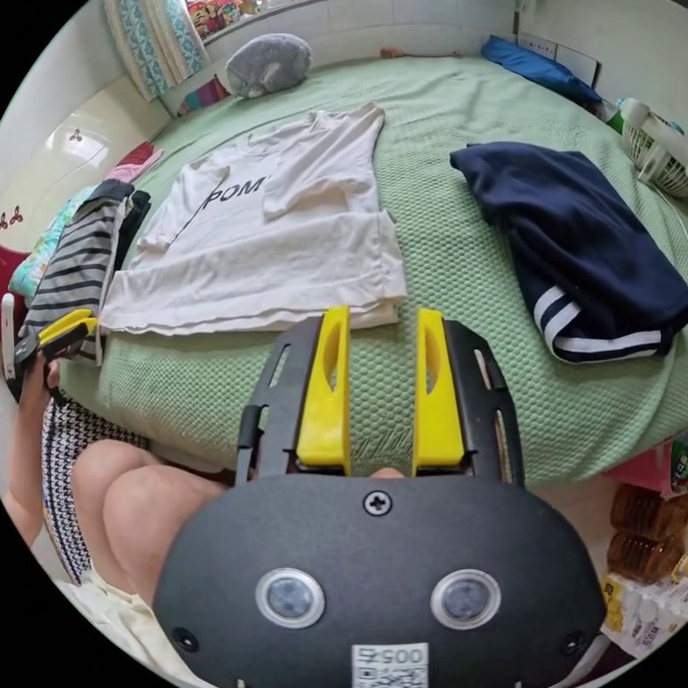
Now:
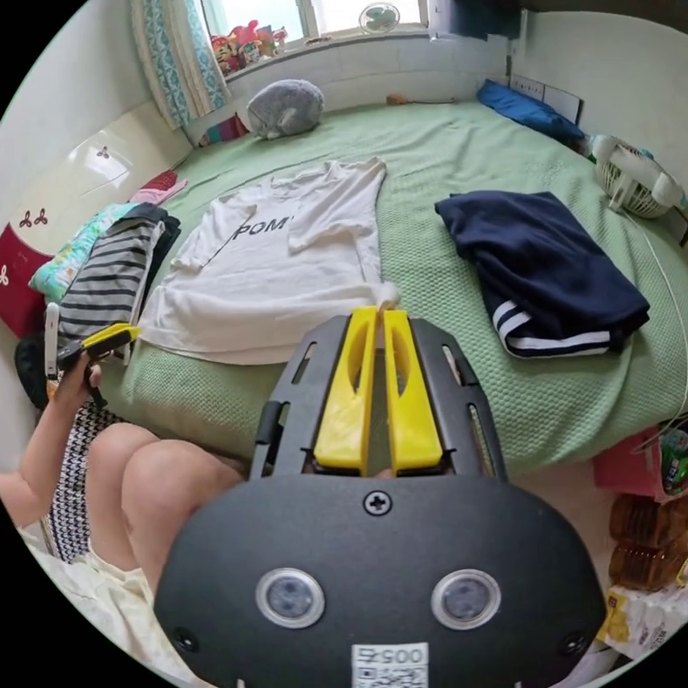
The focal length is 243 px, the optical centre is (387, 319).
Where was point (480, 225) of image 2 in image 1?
[512, 183]
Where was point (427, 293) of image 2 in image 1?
[446, 271]
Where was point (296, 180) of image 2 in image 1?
[277, 134]
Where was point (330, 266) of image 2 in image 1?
[315, 232]
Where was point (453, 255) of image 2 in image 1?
[477, 221]
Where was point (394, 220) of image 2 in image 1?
[397, 174]
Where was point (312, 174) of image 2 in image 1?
[296, 127]
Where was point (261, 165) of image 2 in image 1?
[240, 124]
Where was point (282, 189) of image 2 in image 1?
[261, 146]
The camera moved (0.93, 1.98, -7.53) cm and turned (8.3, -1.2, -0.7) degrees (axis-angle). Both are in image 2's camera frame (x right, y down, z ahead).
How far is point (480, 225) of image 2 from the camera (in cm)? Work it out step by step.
Same point in image 1: (512, 183)
Lens distortion: too large to triangulate
Depth ≈ 29.3 cm
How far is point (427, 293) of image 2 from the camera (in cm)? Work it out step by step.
Same point in image 1: (446, 271)
Lens distortion: small
Corrected for the turn = (446, 271) rotated by (-8.3, 1.2, 0.7) degrees = (451, 307)
Shift in x = 451 − 427 = 24 px
Pixels from centre = 451 − 387 = 64 px
Depth = (focal length × move right − pixels from centre × move ahead) ÷ shift = (243 × 0.93 − 64 × (-7.53)) ÷ 24 = (225.99 − (-481.92)) ÷ 24 = 707.91 ÷ 24 = 29.5 cm
